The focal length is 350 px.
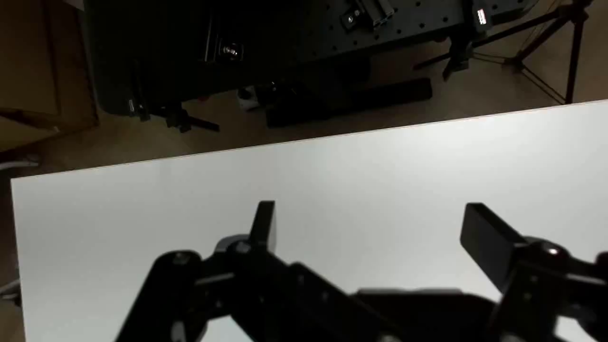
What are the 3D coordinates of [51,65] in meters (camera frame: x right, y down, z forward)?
(-1.021, -0.429, 1.401)

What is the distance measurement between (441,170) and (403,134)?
78mm

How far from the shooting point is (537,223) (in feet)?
1.626

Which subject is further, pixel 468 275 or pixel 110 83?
pixel 110 83

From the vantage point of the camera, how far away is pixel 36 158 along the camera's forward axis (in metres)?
1.697

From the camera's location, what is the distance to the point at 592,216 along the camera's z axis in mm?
480

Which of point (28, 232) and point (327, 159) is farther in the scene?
point (28, 232)

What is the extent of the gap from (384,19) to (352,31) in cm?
4.9

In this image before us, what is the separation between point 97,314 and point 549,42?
156.2 centimetres

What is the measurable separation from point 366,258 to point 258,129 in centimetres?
103.0

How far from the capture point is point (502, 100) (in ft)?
4.157

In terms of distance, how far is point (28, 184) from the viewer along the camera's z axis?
707 mm

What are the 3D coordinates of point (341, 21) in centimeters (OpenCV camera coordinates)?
(5.3, -22.8, 52.3)

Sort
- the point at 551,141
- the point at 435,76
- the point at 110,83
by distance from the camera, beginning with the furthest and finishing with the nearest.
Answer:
the point at 435,76 → the point at 110,83 → the point at 551,141

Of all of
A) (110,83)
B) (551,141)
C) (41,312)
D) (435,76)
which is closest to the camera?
(551,141)

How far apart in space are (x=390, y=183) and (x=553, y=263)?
43.6 cm

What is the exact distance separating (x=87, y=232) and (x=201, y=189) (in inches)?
10.20

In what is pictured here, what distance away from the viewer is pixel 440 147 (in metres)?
0.521

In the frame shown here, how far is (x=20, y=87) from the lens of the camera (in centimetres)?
124.0

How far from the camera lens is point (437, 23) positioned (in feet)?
1.605

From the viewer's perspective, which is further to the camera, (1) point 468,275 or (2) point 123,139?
(2) point 123,139

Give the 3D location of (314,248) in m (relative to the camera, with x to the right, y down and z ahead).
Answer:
(0.014, 0.124, 0.570)

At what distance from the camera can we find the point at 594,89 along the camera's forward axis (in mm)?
1198
